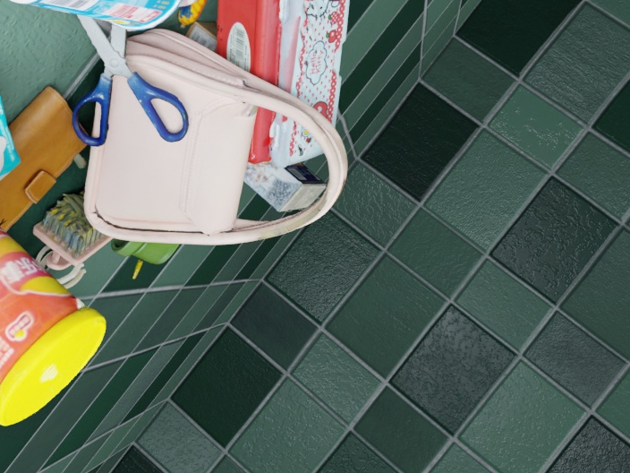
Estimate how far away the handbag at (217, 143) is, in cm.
75.4
